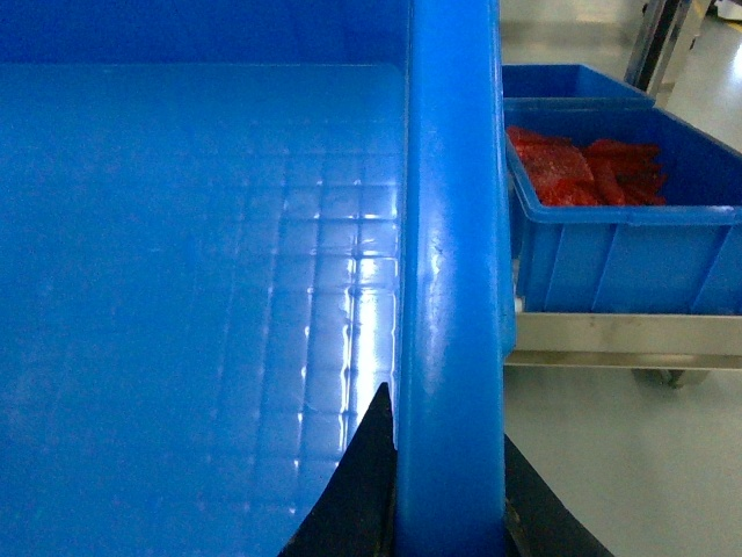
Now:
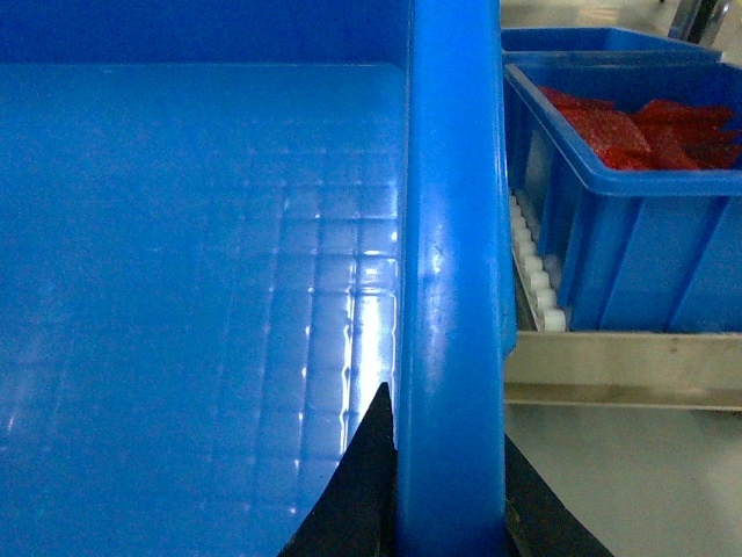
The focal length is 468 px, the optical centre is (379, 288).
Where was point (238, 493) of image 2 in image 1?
moved
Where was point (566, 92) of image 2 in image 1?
[534, 130]
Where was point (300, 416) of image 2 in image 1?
moved
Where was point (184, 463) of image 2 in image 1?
moved
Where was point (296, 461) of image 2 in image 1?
moved
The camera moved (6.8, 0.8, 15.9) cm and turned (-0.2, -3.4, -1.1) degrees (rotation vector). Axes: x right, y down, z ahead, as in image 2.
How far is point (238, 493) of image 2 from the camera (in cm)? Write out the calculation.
In image 1: it moved, so can't triangulate
Depth by eye ≈ 21.1 cm
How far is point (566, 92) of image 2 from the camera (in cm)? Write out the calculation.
In image 1: (534, 130)
Lens distortion: small
Corrected for the turn = (534, 130) rotated by (0.2, 3.4, 1.1) degrees = (569, 128)
Parallax in y = 128 - 92 = 36 px
Pixels from centre = 128 - 288 = -160 px
Depth = (focal length · move down - pixels from centre · move ahead) / parallax = (468 · 0.8 - (-160) · 15.9) / 36 = (374.4 - (-2544)) / 36 = 2918.4 / 36 = 81.1 cm
